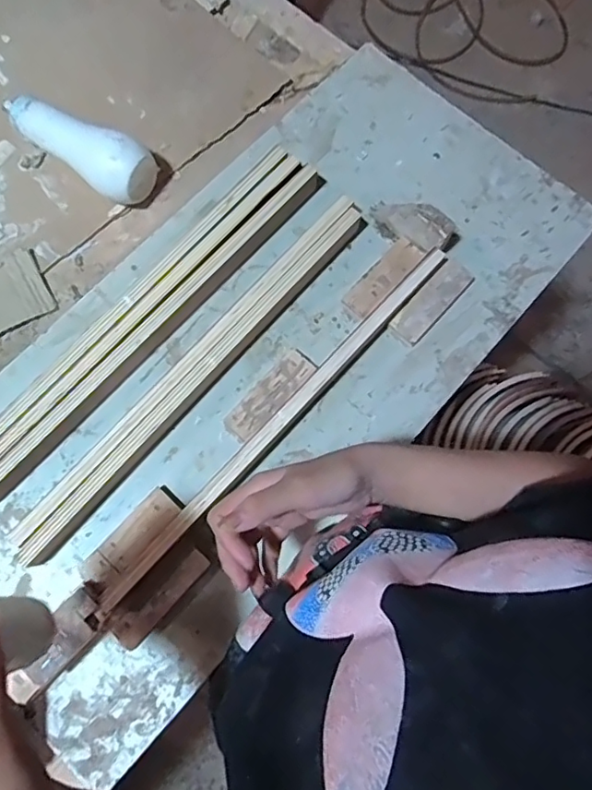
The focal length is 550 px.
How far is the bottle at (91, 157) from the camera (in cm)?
60.1
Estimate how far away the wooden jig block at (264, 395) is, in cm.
54.0
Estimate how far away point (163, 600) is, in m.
0.49
